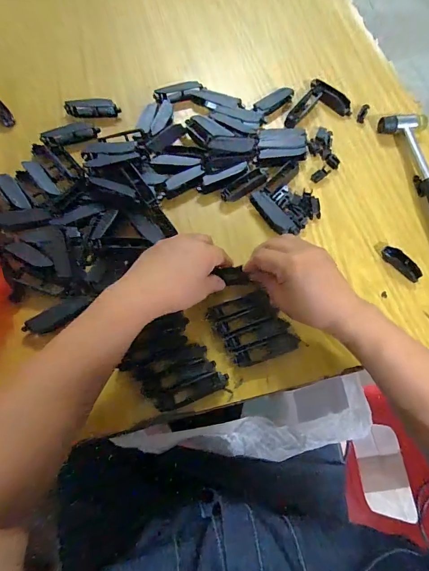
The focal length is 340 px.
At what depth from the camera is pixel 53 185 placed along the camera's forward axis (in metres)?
0.42

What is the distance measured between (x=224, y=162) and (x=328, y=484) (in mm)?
493

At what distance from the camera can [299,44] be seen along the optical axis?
0.56 meters

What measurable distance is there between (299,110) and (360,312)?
34.4 cm

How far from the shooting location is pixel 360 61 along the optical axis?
1.781 feet

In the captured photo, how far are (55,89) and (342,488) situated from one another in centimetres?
73.9

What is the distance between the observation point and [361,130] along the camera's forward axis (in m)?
0.49

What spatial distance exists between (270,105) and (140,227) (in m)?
0.27

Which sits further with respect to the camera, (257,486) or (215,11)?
(215,11)

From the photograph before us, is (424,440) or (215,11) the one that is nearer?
(424,440)

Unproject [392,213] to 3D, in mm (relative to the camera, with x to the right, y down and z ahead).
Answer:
(230, -93, 441)

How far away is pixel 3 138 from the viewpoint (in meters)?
0.47

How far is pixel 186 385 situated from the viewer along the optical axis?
345 millimetres

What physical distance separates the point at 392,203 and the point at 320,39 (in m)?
0.33

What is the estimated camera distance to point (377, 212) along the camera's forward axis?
17.39 inches

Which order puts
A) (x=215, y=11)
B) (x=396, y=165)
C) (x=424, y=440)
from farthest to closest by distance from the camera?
(x=215, y=11) > (x=396, y=165) > (x=424, y=440)

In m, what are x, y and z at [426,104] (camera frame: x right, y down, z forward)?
(1.106, -0.945, 1.779)

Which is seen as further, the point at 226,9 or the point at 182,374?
the point at 226,9

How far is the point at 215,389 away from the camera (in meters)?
0.35

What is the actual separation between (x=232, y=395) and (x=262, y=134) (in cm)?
34.3

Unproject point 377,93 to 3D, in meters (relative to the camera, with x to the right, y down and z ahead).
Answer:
(0.247, -0.292, 0.520)

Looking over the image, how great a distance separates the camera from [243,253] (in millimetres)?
406

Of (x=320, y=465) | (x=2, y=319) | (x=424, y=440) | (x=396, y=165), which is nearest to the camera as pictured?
(x=424, y=440)
